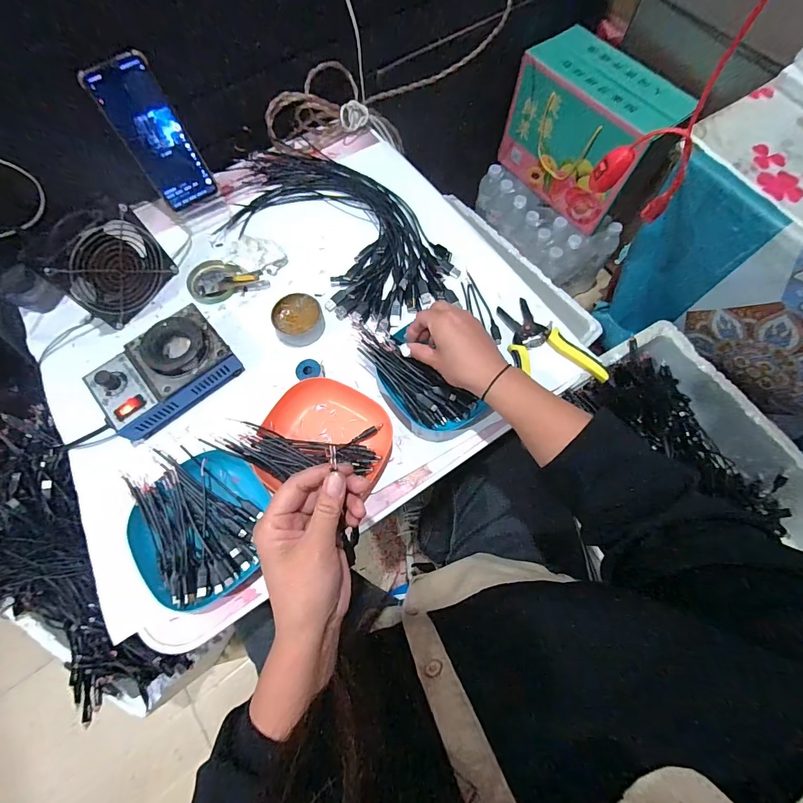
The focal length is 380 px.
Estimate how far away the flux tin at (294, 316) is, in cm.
49.6
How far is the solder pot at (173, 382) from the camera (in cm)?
45.5
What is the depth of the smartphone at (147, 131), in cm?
50.6
